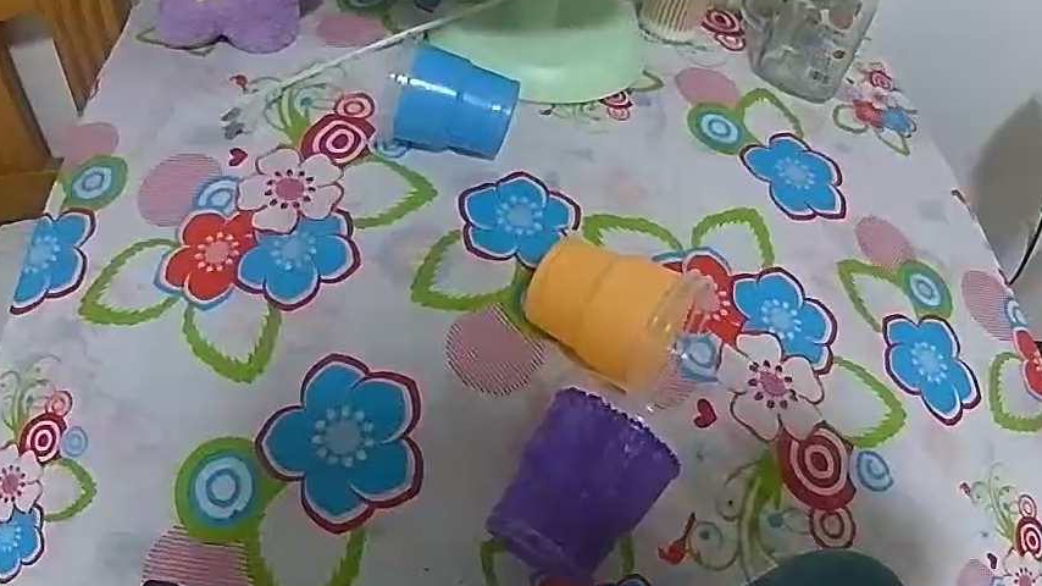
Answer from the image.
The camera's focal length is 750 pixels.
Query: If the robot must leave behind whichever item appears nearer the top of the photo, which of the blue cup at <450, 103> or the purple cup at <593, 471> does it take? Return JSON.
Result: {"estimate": "the purple cup"}
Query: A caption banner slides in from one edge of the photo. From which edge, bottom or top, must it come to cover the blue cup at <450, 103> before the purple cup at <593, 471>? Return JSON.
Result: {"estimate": "top"}
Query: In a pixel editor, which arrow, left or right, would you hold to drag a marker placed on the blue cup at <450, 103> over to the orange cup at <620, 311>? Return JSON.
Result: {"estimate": "right"}
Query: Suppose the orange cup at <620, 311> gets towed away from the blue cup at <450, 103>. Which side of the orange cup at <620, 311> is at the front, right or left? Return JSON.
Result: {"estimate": "right"}
